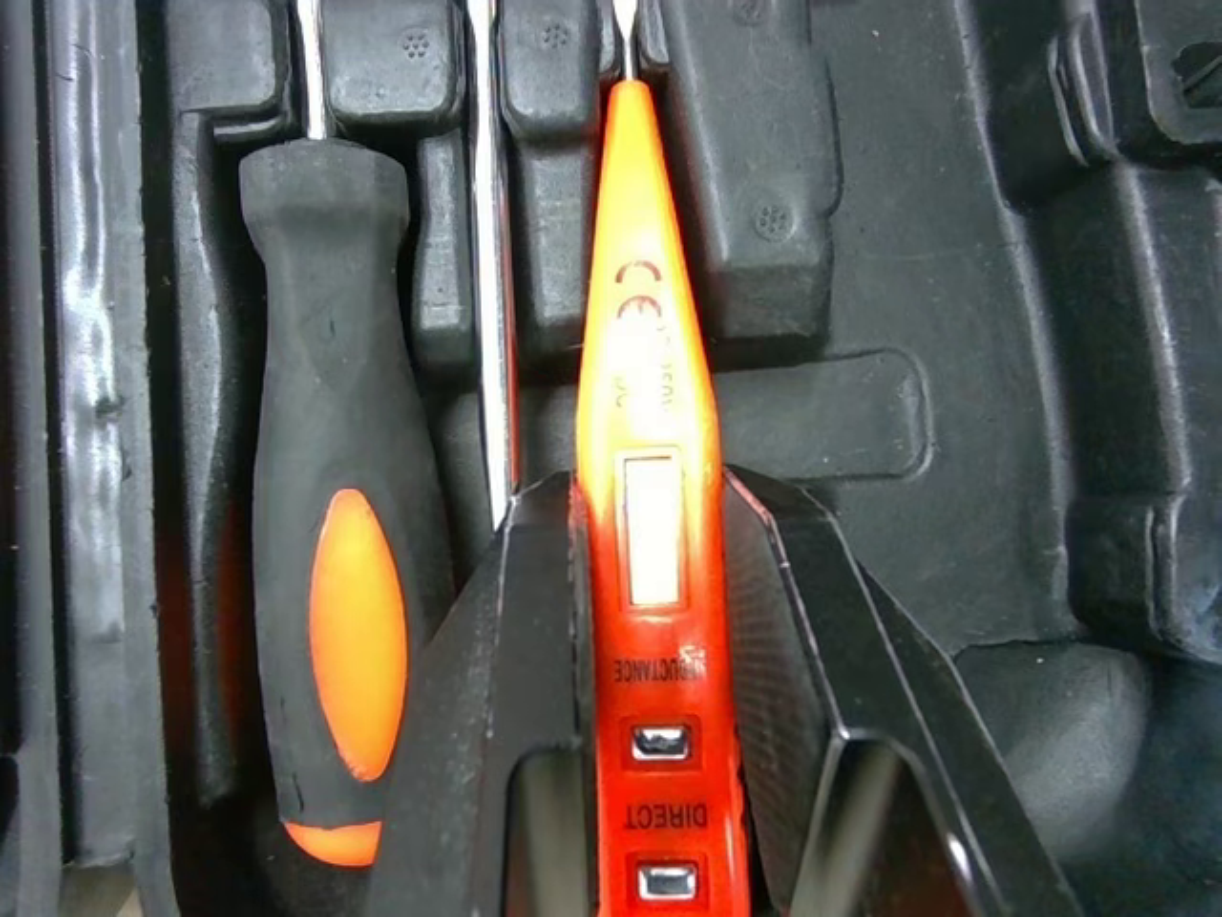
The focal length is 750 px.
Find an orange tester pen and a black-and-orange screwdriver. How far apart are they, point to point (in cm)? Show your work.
Orange tester pen: at (646, 346), depth ≈ 9.6 cm
Black-and-orange screwdriver: at (325, 554), depth ≈ 8.8 cm
Offset in the image plane ≈ 4.6 cm
Depth offset = 9.6 − 8.8 = 0.8 cm
Total distance = √(offset in the image plane² + depth offset²) = √(4.6² + 0.8²) = 4.7 cm
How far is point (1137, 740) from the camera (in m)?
0.106
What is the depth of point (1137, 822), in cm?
10.4
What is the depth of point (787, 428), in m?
0.112
